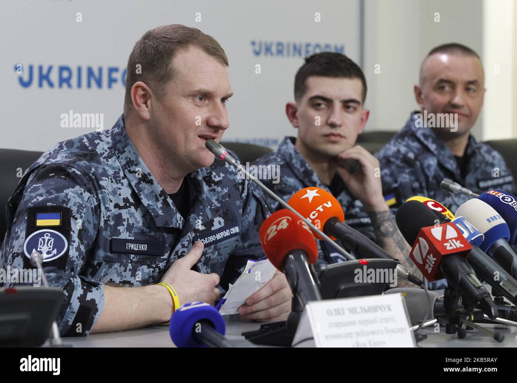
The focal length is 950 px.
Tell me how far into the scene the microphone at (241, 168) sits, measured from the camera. 6.3 ft.
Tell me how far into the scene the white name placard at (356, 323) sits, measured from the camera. 4.8 ft.
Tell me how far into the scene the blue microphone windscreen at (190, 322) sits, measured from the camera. 5.1 ft.
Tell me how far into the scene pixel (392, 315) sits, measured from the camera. 4.9 ft.
